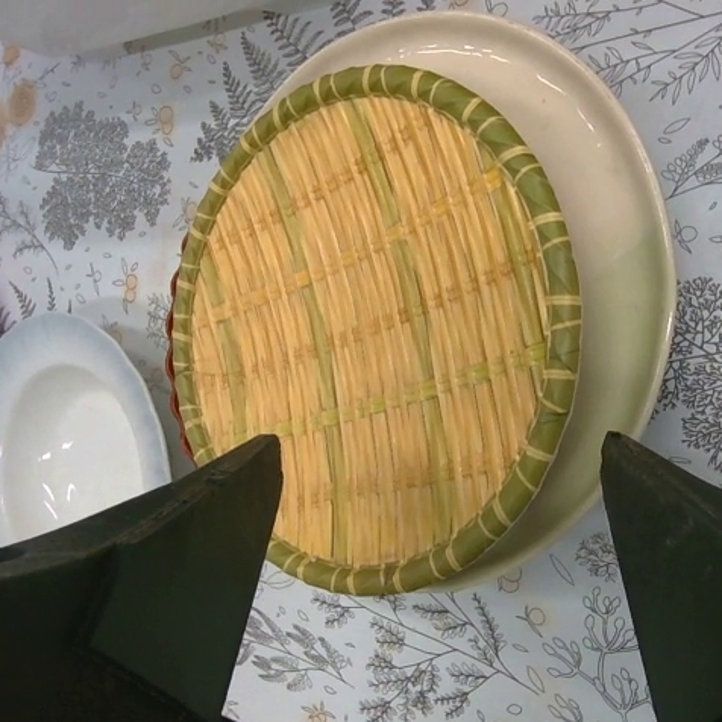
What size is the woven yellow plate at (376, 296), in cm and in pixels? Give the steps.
Actual span: about 17.0 cm
Edge pixels: (376, 65), (376, 593)
Span in pixels = 593 - 65 = 528 px
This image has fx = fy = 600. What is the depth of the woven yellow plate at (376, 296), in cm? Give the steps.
Distance from the camera = focal length * actual span / span in pixels = 600 * 17.0 / 528 = 19.3 cm
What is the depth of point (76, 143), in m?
0.365
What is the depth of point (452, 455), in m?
0.186
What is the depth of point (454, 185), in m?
0.185
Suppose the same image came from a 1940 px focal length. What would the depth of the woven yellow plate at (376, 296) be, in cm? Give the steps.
Distance from the camera = focal length * actual span / span in pixels = 1940 * 17.0 / 528 = 62.5 cm
